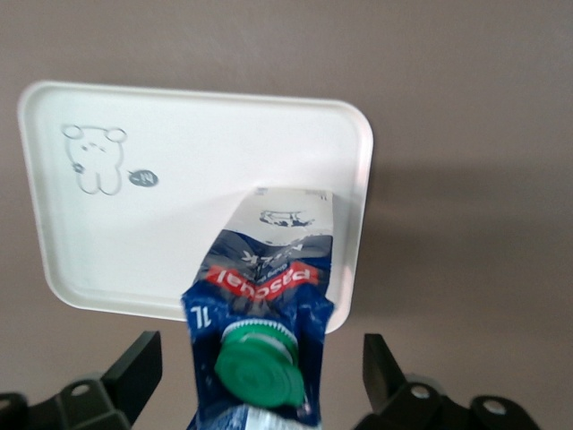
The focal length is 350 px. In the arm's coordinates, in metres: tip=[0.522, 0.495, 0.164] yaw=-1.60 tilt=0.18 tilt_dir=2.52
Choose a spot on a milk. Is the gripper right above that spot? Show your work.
Milk: pixel (265, 308)
Spot straight below the gripper: (265, 342)
Error right in the image ≈ 0.003 m
Error up in the image ≈ 0.025 m
Image right, in the arm's axes = (cos(yaw), sin(yaw)) = (cos(-1.60), sin(-1.60)) = (-0.029, -1.000)
Image up, in the arm's axes = (-sin(yaw), cos(yaw)) = (1.000, -0.029)
Move = error right × image right + error up × image up = 0.003 × (-0.029, -1.000) + 0.025 × (1.000, -0.029) = (0.025, -0.004) m
Target = tip + move = (0.522, 0.495) + (0.025, -0.004) = (0.547, 0.491) m
Length of the move = √(0.025² + (-0.004)²) = 0.025 m
Lined up (within 0.02 m)? 0.025 ≥ 0.02, so no
